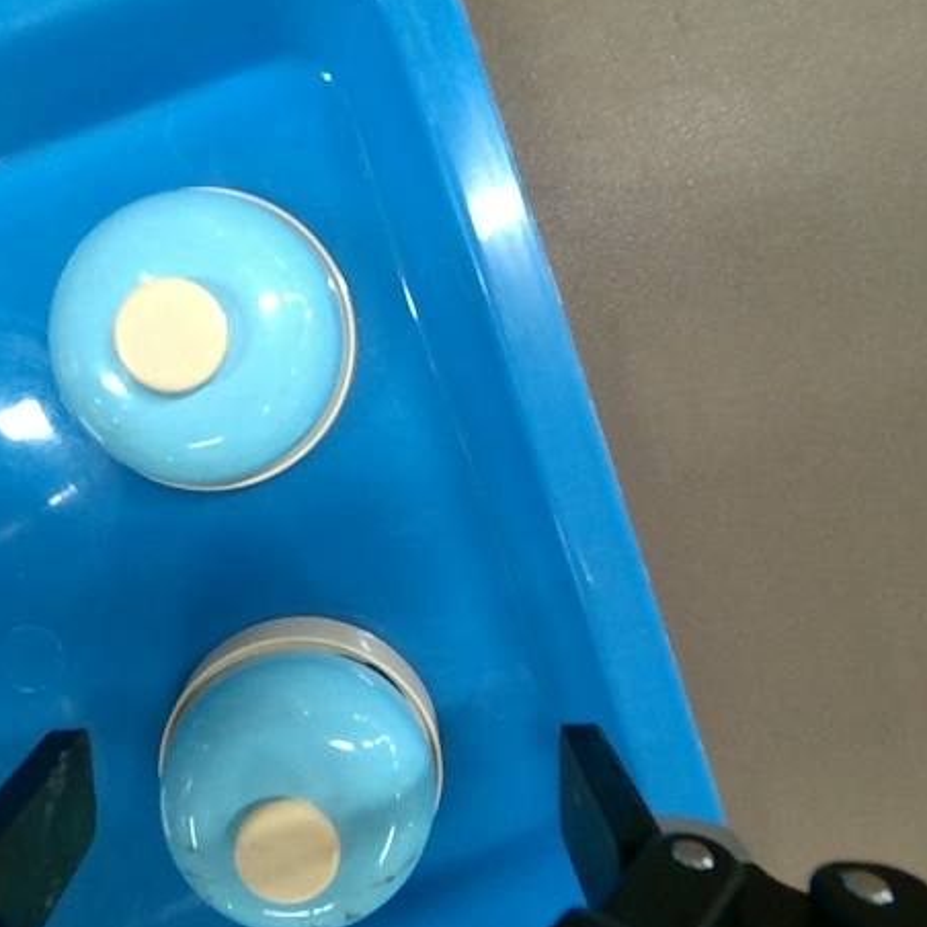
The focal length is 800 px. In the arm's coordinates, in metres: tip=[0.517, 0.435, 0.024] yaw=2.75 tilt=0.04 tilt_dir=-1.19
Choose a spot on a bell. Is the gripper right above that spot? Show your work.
Bell: at (302, 798)
Going straight down, the gripper lands at: (326, 741)
Gap right in the picture ≈ -0.003 m
Gap up in the picture ≈ -0.005 m
Picture right, in the arm's axes = (cos(yaw), sin(yaw)) = (cos(2.75), sin(2.75)) = (-0.924, 0.382)
Picture up, in the arm's axes = (-sin(yaw), cos(yaw)) = (-0.382, -0.924)
Move = gap right × picture right + gap up × picture up = -0.003 × (-0.924, 0.382) + (-0.005) × (-0.382, -0.924) = (0.005, 0.003) m
Goal = tip + move = (0.517, 0.435) + (0.005, 0.003) = (0.522, 0.438) m
Length of the move = √(0.005² + 0.003²) = 0.006 m
Lined up (within 0.02 m)? 0.006 < 0.02, so yes
